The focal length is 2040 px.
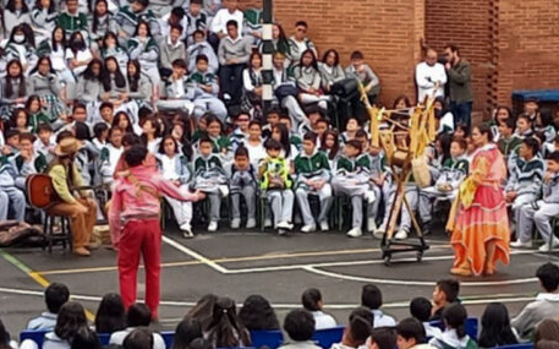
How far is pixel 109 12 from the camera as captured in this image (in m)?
31.8

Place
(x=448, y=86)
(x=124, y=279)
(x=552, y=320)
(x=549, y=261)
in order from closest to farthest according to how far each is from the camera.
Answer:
(x=552, y=320) → (x=124, y=279) → (x=549, y=261) → (x=448, y=86)

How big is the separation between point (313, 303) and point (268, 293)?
22.1 feet

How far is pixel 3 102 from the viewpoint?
29.5m

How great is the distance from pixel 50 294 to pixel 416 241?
32.5 feet

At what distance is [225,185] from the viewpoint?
27.3 metres

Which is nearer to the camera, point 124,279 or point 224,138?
point 124,279

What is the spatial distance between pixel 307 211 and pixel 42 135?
12.1ft

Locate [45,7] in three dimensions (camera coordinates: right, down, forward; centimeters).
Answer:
(-357, -254, 3139)

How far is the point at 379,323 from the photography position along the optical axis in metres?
16.9

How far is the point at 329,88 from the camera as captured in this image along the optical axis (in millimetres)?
31260

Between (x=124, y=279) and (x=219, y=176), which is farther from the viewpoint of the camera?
(x=219, y=176)

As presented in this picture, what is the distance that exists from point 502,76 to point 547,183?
8.40 metres

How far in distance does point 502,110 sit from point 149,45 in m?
5.82

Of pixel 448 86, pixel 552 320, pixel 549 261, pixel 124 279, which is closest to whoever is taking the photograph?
pixel 552 320

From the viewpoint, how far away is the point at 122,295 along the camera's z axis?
21725mm

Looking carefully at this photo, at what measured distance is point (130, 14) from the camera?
32.2 meters

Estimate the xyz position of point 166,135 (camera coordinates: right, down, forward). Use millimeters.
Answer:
(-1494, -519, 27165)

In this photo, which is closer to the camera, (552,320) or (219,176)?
(552,320)

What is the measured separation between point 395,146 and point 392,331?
9734mm

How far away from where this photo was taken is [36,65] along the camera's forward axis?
29.9 metres

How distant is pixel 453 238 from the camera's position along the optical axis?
79.8ft

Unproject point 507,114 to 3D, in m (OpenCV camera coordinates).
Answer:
(3.19, -0.84, 28.55)
